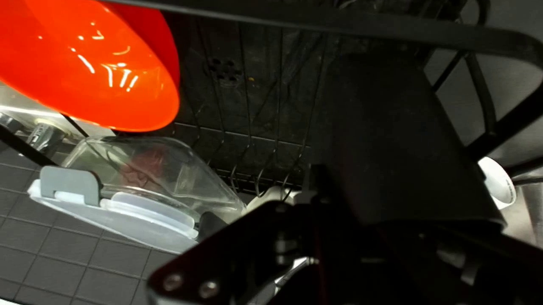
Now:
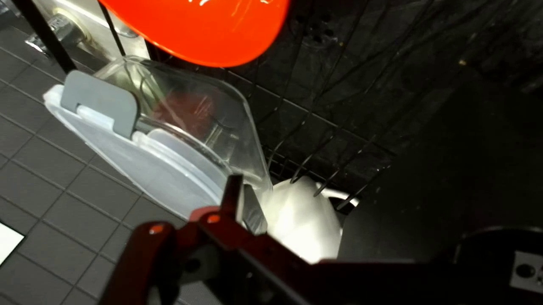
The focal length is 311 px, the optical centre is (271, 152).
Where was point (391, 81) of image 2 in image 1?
[298, 93]
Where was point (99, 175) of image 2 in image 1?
[114, 243]
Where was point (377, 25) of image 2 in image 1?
[265, 58]
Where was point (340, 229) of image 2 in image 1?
hidden
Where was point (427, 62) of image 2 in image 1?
[313, 72]
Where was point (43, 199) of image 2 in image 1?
[71, 279]
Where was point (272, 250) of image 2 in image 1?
on the gripper
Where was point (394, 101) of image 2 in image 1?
[308, 106]
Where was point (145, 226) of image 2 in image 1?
on the gripper
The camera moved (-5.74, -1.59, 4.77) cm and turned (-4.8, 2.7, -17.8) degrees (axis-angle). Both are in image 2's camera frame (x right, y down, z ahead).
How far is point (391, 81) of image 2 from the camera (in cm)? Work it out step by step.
Match in image 1: (298, 93)
Lens distortion: small
Corrected for the turn = (298, 93) rotated by (4.8, -2.7, 17.8) degrees = (305, 75)
Parallax in x = 305 - 391 = -86 px
Pixels from centre = 305 - 271 = 34 px
Depth = (focal length * move right - pixels from centre * move ahead) / parallax = (311 * (-5.74) - 34 * 4.77) / (-86) = (-1785.14 - 162.18) / (-86) = -1947.32 / (-86) = 22.6 cm
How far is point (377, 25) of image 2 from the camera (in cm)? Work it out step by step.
Match in image 1: (265, 58)
Lens distortion: small
Corrected for the turn = (265, 58) rotated by (4.8, -2.7, 17.8) degrees = (284, 30)
Parallax in x = 284 - 377 = -93 px
Pixels from centre = 284 - 271 = 13 px
Depth = (focal length * move right - pixels from centre * move ahead) / parallax = (311 * (-5.74) - 13 * 4.77) / (-93) = (-1785.14 - 62.01) / (-93) = -1847.15 / (-93) = 19.9 cm
